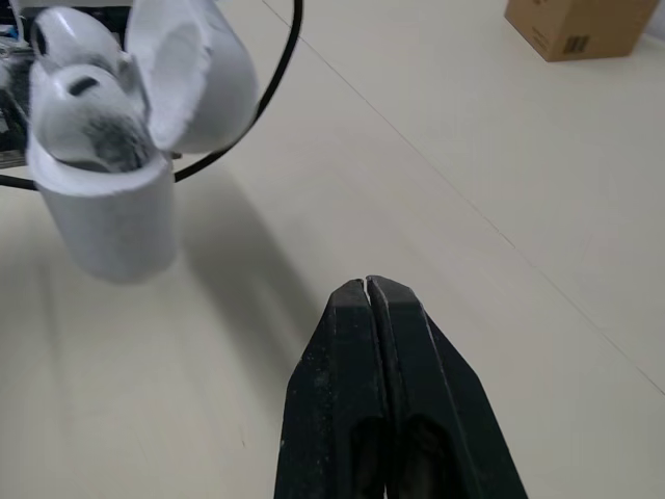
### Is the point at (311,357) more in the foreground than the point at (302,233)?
yes

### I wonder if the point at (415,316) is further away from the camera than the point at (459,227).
no

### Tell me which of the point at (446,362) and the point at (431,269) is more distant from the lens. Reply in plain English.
Farther: the point at (431,269)

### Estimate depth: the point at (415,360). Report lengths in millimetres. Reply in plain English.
65 millimetres, roughly.

